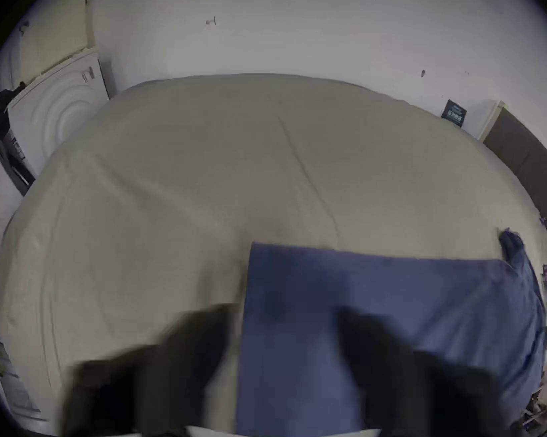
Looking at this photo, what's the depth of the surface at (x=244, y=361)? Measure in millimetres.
Its depth is about 110 mm.
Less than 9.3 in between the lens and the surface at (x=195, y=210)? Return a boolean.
true
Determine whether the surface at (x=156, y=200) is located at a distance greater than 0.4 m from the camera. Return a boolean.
false
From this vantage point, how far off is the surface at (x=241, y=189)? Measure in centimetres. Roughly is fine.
20 cm, roughly.
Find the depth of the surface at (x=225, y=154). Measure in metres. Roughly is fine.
It's 0.24 m away.
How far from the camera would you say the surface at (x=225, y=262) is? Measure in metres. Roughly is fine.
I'd estimate 0.15 m.
